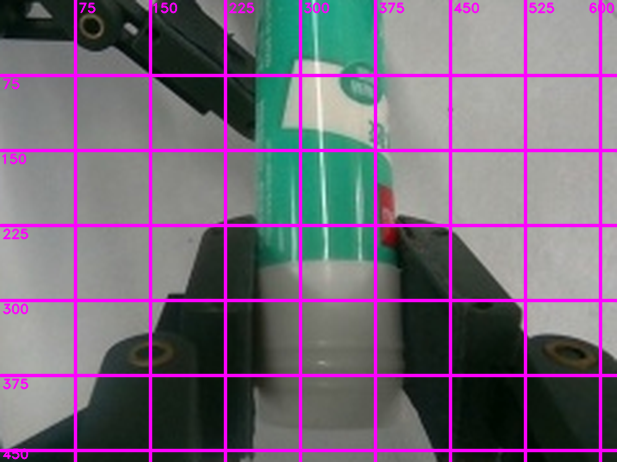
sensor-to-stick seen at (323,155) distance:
8.0 cm
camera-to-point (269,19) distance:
8.8 cm
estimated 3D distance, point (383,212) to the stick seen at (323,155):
1.2 cm
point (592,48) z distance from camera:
14.6 cm
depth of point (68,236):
17.0 cm
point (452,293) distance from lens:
7.2 cm
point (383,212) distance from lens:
8.2 cm
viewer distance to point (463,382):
7.1 cm
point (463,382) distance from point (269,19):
6.0 cm
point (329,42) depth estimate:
8.3 cm
